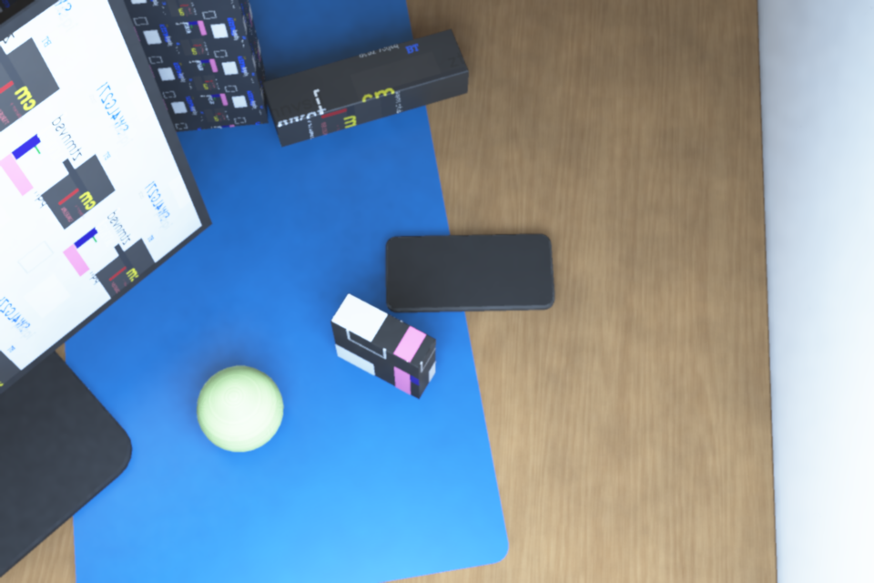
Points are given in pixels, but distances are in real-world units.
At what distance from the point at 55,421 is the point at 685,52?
2.111ft

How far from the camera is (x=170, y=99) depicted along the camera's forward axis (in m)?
0.97

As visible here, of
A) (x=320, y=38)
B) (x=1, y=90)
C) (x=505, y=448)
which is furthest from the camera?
(x=320, y=38)

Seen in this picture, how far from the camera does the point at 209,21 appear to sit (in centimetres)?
87.6

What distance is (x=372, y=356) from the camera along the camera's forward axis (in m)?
0.89

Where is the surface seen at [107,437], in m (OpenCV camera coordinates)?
(-0.261, 0.116, 0.903)

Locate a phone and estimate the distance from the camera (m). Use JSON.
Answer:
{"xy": [469, 273], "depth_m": 0.961}

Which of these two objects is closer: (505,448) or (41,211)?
(41,211)

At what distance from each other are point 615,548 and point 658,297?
0.22 m

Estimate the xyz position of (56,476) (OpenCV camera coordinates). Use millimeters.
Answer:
(-297, 145, 891)

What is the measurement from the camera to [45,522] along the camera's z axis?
2.878 ft

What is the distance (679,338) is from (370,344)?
26.7 centimetres

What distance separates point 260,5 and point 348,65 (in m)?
0.13

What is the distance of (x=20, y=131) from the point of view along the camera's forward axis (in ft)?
2.12

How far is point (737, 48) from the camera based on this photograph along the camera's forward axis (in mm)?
1060

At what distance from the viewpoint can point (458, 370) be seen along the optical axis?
0.94 m

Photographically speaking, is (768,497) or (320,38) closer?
(768,497)

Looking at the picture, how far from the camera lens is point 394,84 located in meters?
1.00
